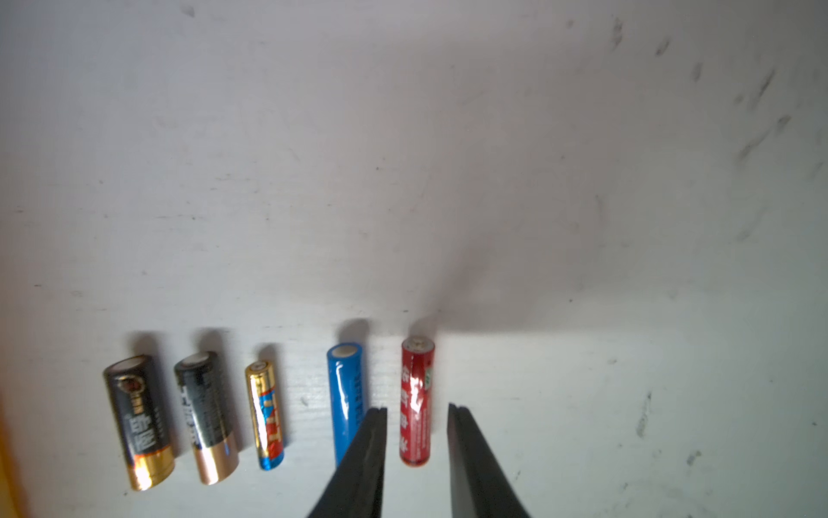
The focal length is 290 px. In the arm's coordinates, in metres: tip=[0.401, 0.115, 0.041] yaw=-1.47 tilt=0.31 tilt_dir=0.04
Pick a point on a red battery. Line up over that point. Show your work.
Red battery: at (418, 381)
Spot straight below the gripper: (413, 392)
Gap right in the image: about 0.002 m
Gap up in the image: about 0.005 m
Image right, in the arm's axes = (cos(yaw), sin(yaw)) = (cos(-1.47), sin(-1.47)) = (0.101, -0.995)
Image up, in the arm's axes = (-sin(yaw), cos(yaw)) = (0.995, 0.101)
Move = gap right * image right + gap up * image up = 0.002 * (0.101, -0.995) + 0.005 * (0.995, 0.101) = (0.005, -0.001) m
Goal = tip + move = (0.401, 0.115) + (0.005, -0.001) = (0.406, 0.114) m
Distance to move = sqrt(0.005^2 + (-0.001)^2) = 0.005 m
Already lined up (within 0.02 m)? 0.005 < 0.02, so yes
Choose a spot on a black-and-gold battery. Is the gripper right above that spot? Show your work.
Black-and-gold battery: at (139, 421)
Spot straight below the gripper: (413, 392)
Gap right in the image: about -0.105 m
Gap up in the image: about -0.012 m
Image right, in the arm's axes = (cos(yaw), sin(yaw)) = (cos(-1.47), sin(-1.47)) = (0.101, -0.995)
Image up, in the arm's axes = (-sin(yaw), cos(yaw)) = (0.995, 0.101)
Move = gap right * image right + gap up * image up = -0.105 * (0.101, -0.995) + (-0.012) * (0.995, 0.101) = (-0.023, 0.103) m
Goal = tip + move = (0.401, 0.115) + (-0.023, 0.103) = (0.378, 0.218) m
Distance to move = sqrt((-0.023)^2 + 0.103^2) = 0.106 m
Lined up (within 0.02 m)? 0.106 >= 0.02, so no
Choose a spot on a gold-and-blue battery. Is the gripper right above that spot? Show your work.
Gold-and-blue battery: at (267, 417)
Spot straight below the gripper: (413, 392)
Gap right in the image: about -0.058 m
Gap up in the image: about -0.012 m
Image right, in the arm's axes = (cos(yaw), sin(yaw)) = (cos(-1.47), sin(-1.47)) = (0.101, -0.995)
Image up, in the arm's axes = (-sin(yaw), cos(yaw)) = (0.995, 0.101)
Move = gap right * image right + gap up * image up = -0.058 * (0.101, -0.995) + (-0.012) * (0.995, 0.101) = (-0.018, 0.056) m
Goal = tip + move = (0.401, 0.115) + (-0.018, 0.056) = (0.383, 0.171) m
Distance to move = sqrt((-0.018)^2 + 0.056^2) = 0.059 m
Lined up (within 0.02 m)? 0.059 >= 0.02, so no
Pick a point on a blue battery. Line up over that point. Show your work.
Blue battery: at (344, 390)
Spot straight below the gripper: (413, 392)
Gap right in the image: about -0.025 m
Gap up in the image: about 0.002 m
Image right, in the arm's axes = (cos(yaw), sin(yaw)) = (cos(-1.47), sin(-1.47)) = (0.101, -0.995)
Image up, in the arm's axes = (-sin(yaw), cos(yaw)) = (0.995, 0.101)
Move = gap right * image right + gap up * image up = -0.025 * (0.101, -0.995) + 0.002 * (0.995, 0.101) = (-0.001, 0.025) m
Goal = tip + move = (0.401, 0.115) + (-0.001, 0.025) = (0.400, 0.140) m
Distance to move = sqrt((-0.001)^2 + 0.025^2) = 0.025 m
Already lined up (within 0.02 m)? 0.025 >= 0.02, so no
